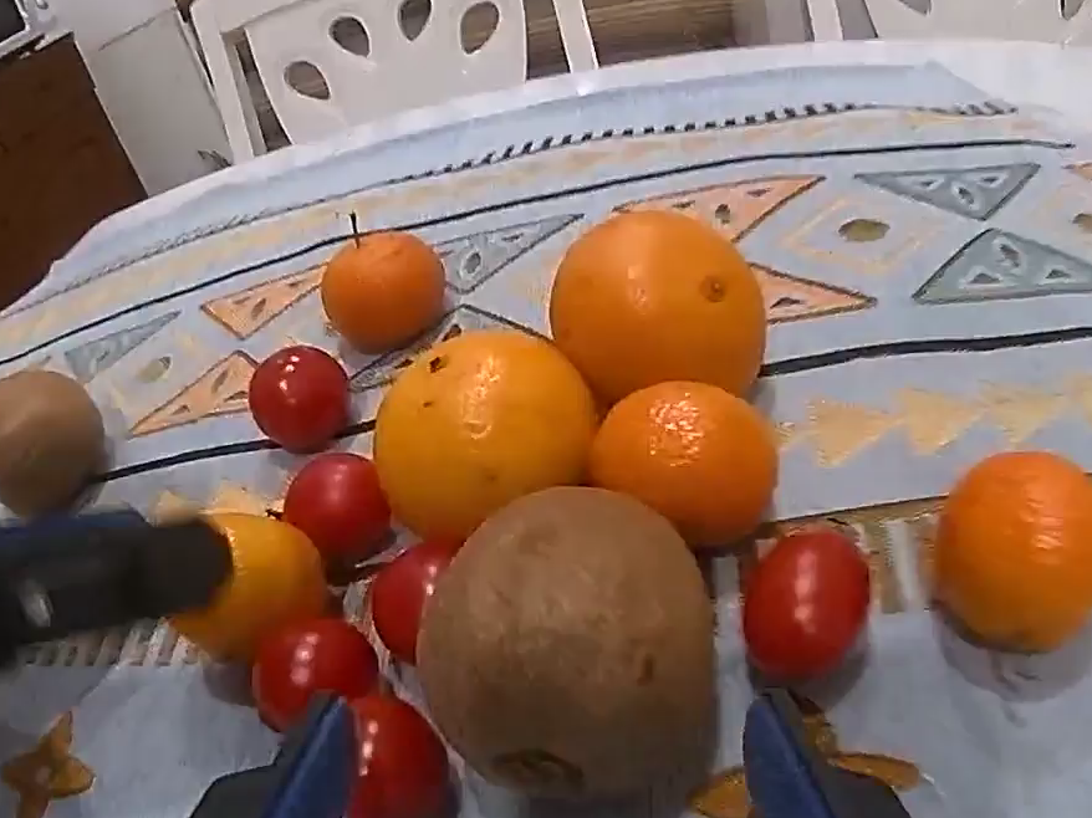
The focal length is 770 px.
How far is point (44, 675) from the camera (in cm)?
20.5
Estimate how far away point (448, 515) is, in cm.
17.4
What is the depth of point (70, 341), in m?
0.372
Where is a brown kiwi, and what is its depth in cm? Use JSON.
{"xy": [570, 676], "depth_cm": 11.4}
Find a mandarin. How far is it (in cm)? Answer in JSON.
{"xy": [653, 295], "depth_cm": 17.9}
